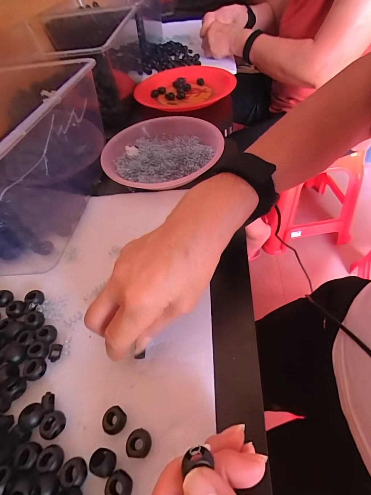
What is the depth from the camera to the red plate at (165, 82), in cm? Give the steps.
Edges: (133, 96), (236, 81)
True size across the line of sight ≈ 24.0 cm
Size in pixels = √((236 − 133)² + (96 − 81)²) = 104 px
Focal length ≈ 260 px
Depth = focal length × true size / size in pixels = 260 × 24.0 / 104 = 60.0 cm
